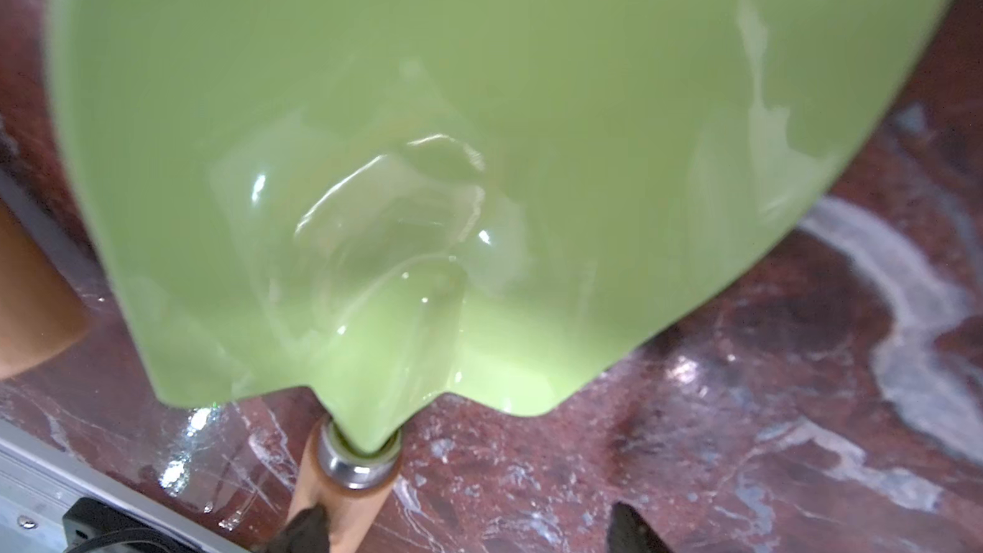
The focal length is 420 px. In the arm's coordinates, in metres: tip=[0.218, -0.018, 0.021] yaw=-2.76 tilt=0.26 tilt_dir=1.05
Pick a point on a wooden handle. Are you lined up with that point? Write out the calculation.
Wooden handle: pixel (347, 500)
Where the gripper would land: (480, 459)
Gap right in the picture ≈ -0.027 m
Gap up in the picture ≈ 0.005 m (as if seen from straight overhead; perspective puts the point's pixel below the landing spot)
Picture right, in the arm's axes = (cos(yaw), sin(yaw)) = (cos(-2.76), sin(-2.76)) = (-0.928, -0.372)
Picture up, in the arm's axes = (-sin(yaw), cos(yaw)) = (0.372, -0.928)
Move = gap right * picture right + gap up * picture up = -0.027 * (-0.928, -0.372) + 0.005 * (0.372, -0.928) = (0.027, 0.005) m
New position = tip + move = (0.218, -0.018) + (0.027, 0.005) = (0.245, -0.013) m
Length of the move = sqrt(0.027^2 + 0.005^2) = 0.027 m
Lined up (within 0.02 m)? 0.027 >= 0.02, so no
